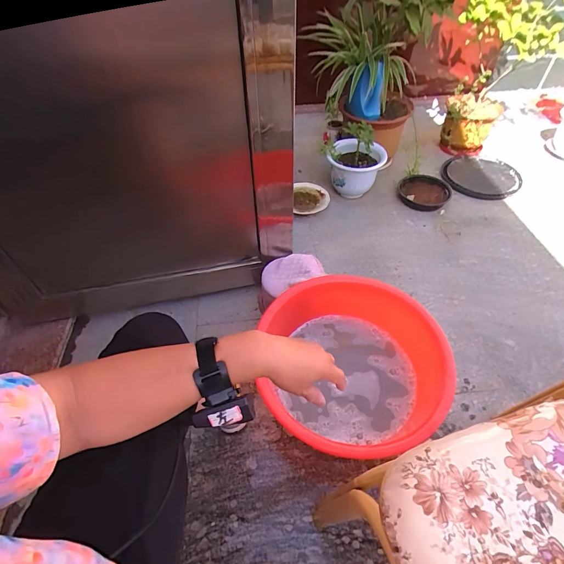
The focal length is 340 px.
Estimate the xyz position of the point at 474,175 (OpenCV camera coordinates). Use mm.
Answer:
(823, -454, 1451)

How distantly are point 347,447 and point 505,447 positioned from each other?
38.9 cm

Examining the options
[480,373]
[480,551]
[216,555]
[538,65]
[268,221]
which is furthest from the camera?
[538,65]

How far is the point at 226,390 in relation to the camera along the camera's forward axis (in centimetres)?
39.5

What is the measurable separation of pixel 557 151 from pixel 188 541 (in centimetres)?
210.1

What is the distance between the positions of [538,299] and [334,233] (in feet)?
2.256

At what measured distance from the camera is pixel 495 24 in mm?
1163

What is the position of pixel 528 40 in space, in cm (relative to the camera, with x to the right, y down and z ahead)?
(86.1, -84.3, 118.6)

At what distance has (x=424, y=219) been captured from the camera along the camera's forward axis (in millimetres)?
1316

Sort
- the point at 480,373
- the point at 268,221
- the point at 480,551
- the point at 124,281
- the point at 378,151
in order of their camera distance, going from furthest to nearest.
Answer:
the point at 378,151 > the point at 268,221 > the point at 124,281 > the point at 480,373 > the point at 480,551

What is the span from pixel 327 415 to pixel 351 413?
5.8cm

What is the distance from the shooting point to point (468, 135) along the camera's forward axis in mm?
1473

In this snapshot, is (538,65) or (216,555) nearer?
(216,555)

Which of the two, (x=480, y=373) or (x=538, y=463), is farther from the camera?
(x=480, y=373)

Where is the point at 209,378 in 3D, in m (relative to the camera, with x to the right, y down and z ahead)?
(-0.079, 0.106, 0.372)

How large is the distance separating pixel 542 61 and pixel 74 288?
2.416 m

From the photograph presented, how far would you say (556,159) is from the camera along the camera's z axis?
1.618 m

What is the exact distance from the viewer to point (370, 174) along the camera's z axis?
53.27 inches

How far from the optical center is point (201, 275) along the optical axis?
1.029m

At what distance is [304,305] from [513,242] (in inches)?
33.70

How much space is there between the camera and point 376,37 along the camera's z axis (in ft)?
3.958

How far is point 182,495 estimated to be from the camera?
507mm

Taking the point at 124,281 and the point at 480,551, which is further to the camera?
the point at 124,281
